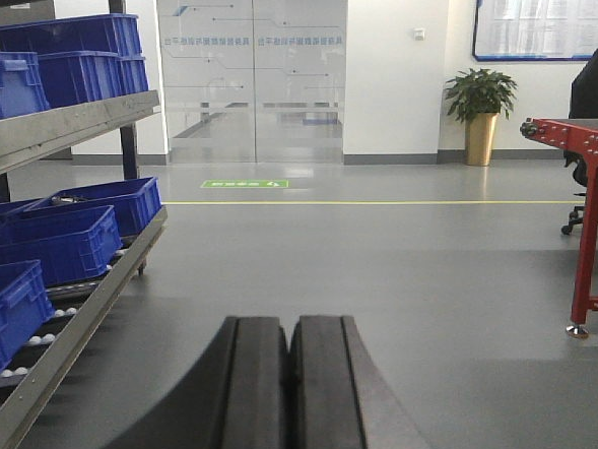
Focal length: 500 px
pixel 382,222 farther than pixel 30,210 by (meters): 1.27
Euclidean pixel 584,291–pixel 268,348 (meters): 2.09
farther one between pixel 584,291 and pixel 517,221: pixel 517,221
